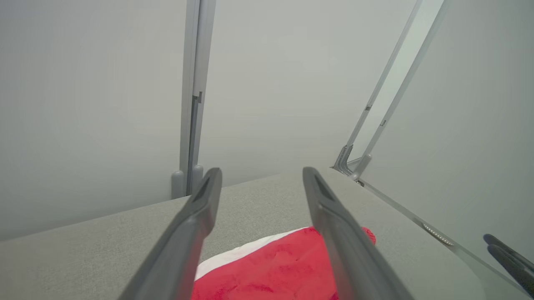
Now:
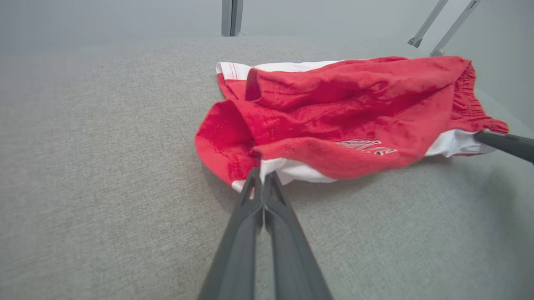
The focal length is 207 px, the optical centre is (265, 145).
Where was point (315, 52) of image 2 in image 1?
[257, 215]
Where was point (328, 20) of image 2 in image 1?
[275, 144]
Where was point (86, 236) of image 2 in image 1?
out of view
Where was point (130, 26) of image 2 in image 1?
[85, 179]
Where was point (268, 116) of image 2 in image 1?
out of view
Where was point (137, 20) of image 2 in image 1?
[93, 174]
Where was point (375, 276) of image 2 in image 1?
out of view
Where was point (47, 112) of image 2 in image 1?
out of view
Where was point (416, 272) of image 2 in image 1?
out of view
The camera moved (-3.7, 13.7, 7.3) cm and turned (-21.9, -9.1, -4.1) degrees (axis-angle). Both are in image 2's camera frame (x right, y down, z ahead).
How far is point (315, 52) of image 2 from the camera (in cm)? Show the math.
In image 1: (257, 215)
Lens distortion: small
Without the rotation = (257, 215) rotated by (21.9, 9.1, 4.1) degrees = (288, 134)
Shift in y = 134 - 52 = 82 px
Pixels from centre = 134 - 145 = -11 px
Depth = (focal length * move down - pixels from centre * move ahead) / shift = (207 * 13.7 - (-11) * 7.3) / 82 = (2835.9 - (-80.3)) / 82 = 2916.2 / 82 = 35.6 cm
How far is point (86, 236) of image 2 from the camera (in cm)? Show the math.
In image 1: out of view, so can't triangulate
Depth: about 11.9 cm
